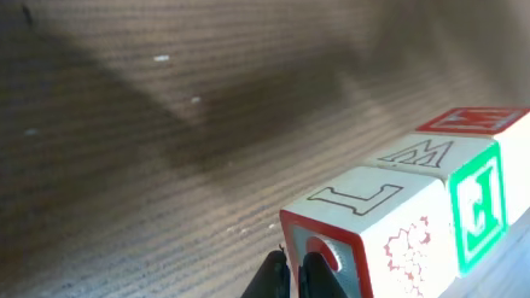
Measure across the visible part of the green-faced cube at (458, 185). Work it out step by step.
Actual size ≈ 3.9 cm
Edge pixels: (414, 134), (501, 234)
Apparent size = √((501 − 414)² + (234 − 134)²) = 133 px
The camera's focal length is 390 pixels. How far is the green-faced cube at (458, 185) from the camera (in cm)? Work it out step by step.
Distance = focal length × actual size ÷ apparent size = 390 × 3.9 ÷ 133 = 11.4 cm
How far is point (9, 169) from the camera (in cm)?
10.0
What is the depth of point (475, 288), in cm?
28.0
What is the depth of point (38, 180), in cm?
10.4
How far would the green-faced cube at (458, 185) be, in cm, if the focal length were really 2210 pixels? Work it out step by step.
Distance = focal length × actual size ÷ apparent size = 2210 × 3.9 ÷ 133 = 64.8 cm
